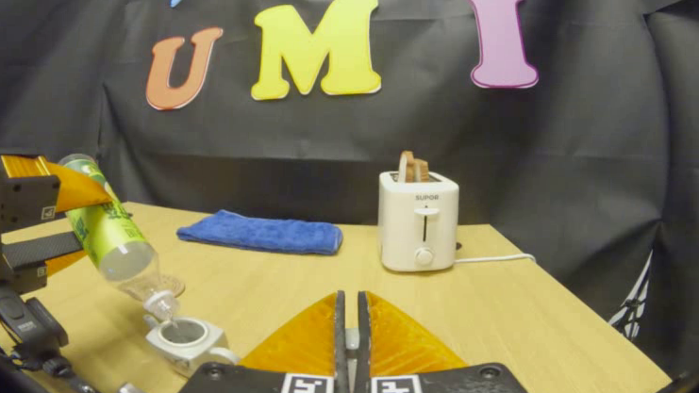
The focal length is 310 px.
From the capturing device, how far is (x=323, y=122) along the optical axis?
71.1 cm

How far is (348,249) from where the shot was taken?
2.002ft

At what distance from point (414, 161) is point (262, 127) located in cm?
42.5

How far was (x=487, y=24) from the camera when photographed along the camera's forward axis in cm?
51.4

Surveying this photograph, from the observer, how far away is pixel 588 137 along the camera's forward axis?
1.695 ft

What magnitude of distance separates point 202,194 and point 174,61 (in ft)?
1.72

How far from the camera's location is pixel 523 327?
0.962 feet

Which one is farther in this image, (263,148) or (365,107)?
(263,148)

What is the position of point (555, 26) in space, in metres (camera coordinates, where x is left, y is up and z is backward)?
(-0.484, 0.431, -0.463)

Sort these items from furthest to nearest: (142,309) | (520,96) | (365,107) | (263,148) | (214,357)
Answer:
(263,148) → (365,107) → (520,96) → (142,309) → (214,357)

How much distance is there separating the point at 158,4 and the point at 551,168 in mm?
1497

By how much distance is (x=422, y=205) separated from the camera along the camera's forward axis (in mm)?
459

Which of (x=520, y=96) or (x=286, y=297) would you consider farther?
(x=520, y=96)

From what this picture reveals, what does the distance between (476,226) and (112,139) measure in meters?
1.30

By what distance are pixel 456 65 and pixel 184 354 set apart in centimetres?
72.3

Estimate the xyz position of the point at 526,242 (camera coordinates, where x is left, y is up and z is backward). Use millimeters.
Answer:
(-434, -143, -642)

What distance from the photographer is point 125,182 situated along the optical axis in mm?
907

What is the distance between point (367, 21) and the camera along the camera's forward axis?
0.63m

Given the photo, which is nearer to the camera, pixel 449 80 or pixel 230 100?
pixel 449 80

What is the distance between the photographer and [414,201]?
46.0 centimetres

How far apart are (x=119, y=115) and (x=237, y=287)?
942 mm

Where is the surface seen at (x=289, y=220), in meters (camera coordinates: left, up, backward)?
(0.150, -0.069, -0.736)

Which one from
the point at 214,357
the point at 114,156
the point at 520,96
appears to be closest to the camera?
the point at 214,357
